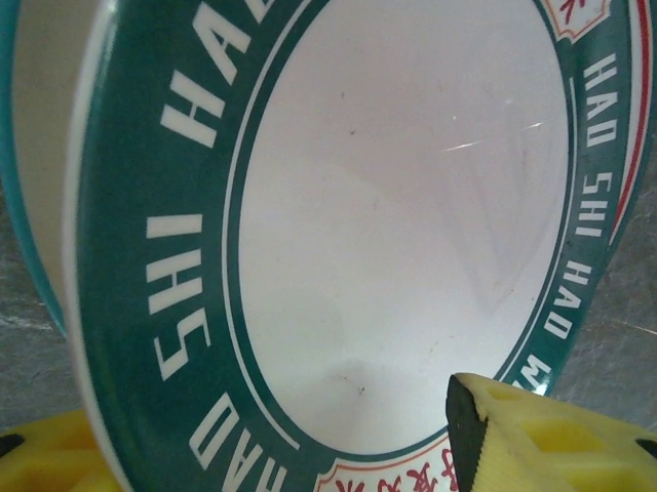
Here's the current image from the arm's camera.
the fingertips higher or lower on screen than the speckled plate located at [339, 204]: Lower.
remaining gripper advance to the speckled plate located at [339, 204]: 1.5 inches.
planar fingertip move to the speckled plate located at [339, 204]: Right: 0.1 inches, then up: 1.3 inches.
